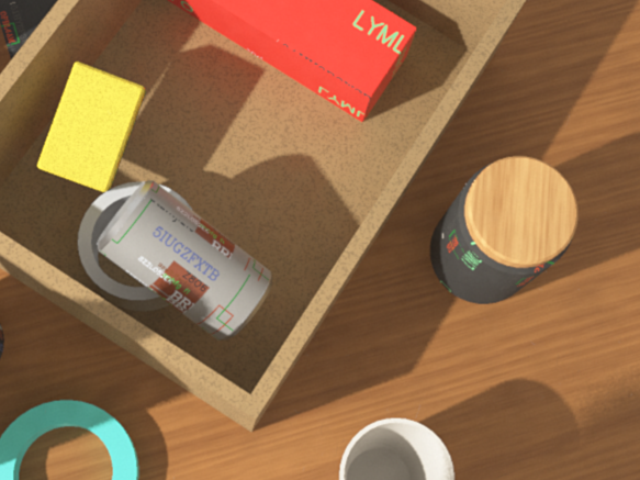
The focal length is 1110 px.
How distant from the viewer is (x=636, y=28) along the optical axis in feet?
3.331

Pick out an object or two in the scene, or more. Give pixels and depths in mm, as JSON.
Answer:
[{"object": "sponge", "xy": [91, 127], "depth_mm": 852}, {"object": "can", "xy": [186, 261], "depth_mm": 806}, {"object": "card", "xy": [21, 4], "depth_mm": 969}]

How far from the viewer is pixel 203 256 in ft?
2.658

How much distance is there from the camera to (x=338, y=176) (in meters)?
0.953

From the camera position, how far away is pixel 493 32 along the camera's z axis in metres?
0.870

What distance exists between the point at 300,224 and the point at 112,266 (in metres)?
0.161

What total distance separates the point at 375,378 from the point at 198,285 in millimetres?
190

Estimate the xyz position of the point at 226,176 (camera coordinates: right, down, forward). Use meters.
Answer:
(-0.080, -0.054, 0.945)

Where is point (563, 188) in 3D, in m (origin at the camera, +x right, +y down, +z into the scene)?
(0.180, -0.038, 0.817)

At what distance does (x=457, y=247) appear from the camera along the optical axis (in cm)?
84.8

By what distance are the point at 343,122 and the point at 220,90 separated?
0.363 feet

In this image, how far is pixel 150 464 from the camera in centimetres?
88.4

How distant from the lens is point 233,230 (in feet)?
3.064

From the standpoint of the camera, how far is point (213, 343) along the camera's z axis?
909 millimetres
